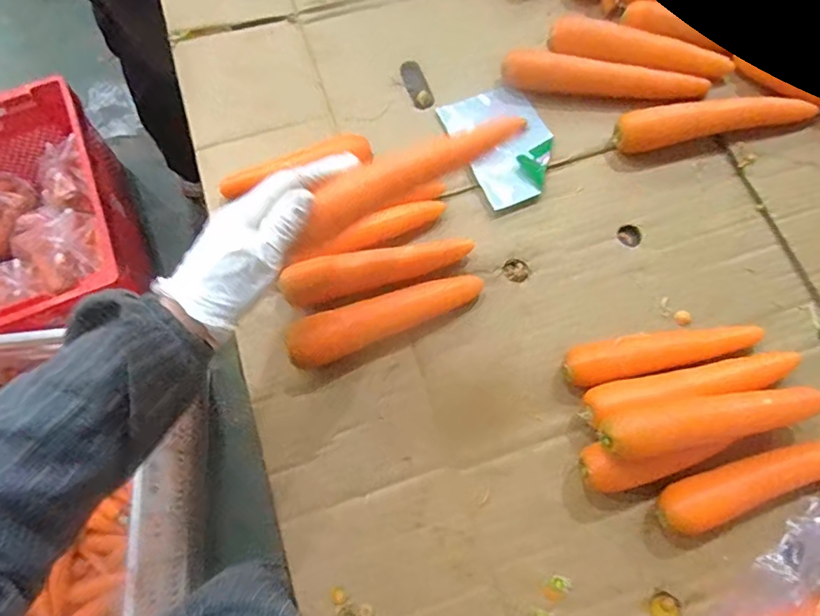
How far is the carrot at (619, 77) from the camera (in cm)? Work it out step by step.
Opposite edges: (500, 67), (710, 88)
Actual size ≈ 22.5 cm
Size in pixels = √((710 − 500)² + (88 − 67)²) = 211 px
Focal length ≈ 520 px
Depth = focal length × actual size ÷ size in pixels = 520 × 22.5 ÷ 211 = 55.5 cm
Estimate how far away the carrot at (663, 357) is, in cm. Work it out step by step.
Opposite edges: (564, 370), (760, 327)
Actual size ≈ 17.5 cm
Size in pixels = √((760 − 564)² + (370 − 327)²) = 201 px
Depth = focal length × actual size ÷ size in pixels = 520 × 17.5 ÷ 201 = 45.3 cm
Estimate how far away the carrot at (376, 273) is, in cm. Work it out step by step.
Opposite edges: (281, 292), (471, 240)
Actual size ≈ 18.2 cm
Size in pixels = √((471 − 281)² + (292 − 240)²) = 197 px
Depth = focal length × actual size ÷ size in pixels = 520 × 18.2 ÷ 197 = 48.0 cm
